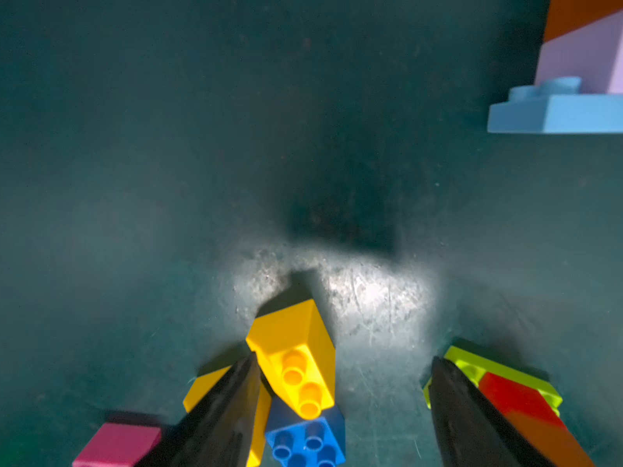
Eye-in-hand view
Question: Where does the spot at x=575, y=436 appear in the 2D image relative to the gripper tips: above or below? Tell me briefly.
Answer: In the 2D image, the spot at x=575, y=436 is below the gripper tips.

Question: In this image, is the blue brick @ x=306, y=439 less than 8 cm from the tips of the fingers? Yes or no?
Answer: yes

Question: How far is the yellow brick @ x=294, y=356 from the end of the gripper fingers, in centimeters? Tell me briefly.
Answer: Measured from the fingertips, the yellow brick @ x=294, y=356 is 2.1 cm away.

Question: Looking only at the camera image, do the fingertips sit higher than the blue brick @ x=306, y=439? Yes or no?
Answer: Yes.

